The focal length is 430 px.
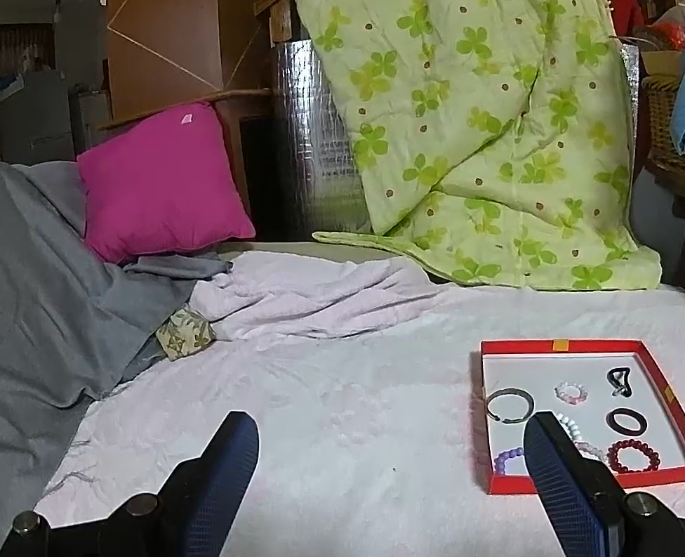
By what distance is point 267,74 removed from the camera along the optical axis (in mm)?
1174

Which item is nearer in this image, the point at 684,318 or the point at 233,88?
the point at 684,318

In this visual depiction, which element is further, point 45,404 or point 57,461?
point 45,404

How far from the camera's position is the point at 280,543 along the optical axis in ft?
1.221

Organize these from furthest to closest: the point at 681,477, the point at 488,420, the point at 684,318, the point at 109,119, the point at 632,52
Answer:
the point at 109,119
the point at 632,52
the point at 684,318
the point at 488,420
the point at 681,477

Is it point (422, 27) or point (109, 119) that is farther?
point (109, 119)

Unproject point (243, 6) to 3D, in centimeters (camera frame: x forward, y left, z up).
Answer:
(103.2, 29.9, 77.4)

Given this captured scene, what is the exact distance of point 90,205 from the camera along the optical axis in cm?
89.1

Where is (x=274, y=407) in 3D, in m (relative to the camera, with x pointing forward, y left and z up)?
(0.579, 0.097, -0.179)

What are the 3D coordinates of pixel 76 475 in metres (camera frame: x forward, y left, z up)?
(0.465, 0.376, -0.260)

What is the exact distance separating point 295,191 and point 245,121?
0.894 ft

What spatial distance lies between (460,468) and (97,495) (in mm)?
455

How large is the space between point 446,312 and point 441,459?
353 mm

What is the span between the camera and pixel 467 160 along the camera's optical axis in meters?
1.037

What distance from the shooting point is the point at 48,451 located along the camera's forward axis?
1.679ft

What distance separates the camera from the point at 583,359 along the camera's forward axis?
0.568 meters

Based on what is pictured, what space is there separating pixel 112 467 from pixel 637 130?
1.357 metres

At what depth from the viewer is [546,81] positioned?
937 mm

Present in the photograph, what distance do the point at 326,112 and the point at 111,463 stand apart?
101.7cm

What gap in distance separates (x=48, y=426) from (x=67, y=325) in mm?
195

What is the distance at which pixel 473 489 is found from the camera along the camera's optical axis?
406 mm

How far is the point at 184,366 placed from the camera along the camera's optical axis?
0.713 m

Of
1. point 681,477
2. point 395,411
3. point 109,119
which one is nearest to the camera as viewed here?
point 681,477
